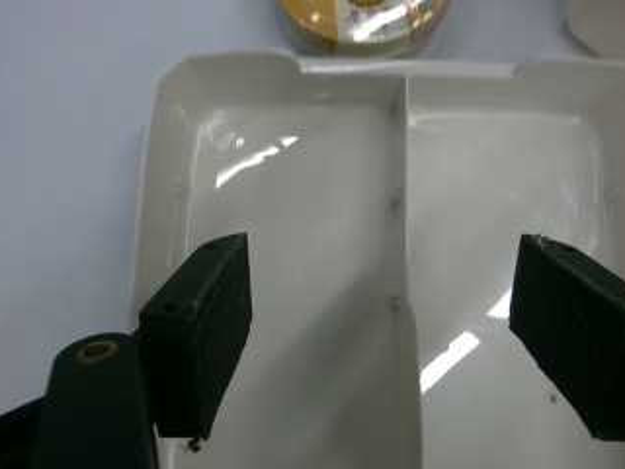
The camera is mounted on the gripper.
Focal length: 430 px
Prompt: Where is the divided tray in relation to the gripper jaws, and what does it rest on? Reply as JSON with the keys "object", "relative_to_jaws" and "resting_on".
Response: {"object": "divided tray", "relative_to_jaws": "under", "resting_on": "pale surface"}

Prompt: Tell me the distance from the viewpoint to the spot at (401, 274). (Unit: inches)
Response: 6.3 inches

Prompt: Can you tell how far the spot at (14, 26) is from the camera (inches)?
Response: 7.3 inches

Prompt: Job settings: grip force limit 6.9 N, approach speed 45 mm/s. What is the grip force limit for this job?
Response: 6.9 N

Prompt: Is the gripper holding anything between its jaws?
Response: No, the jaws are open and empty

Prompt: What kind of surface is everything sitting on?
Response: A plain, pale bluish-grey surface

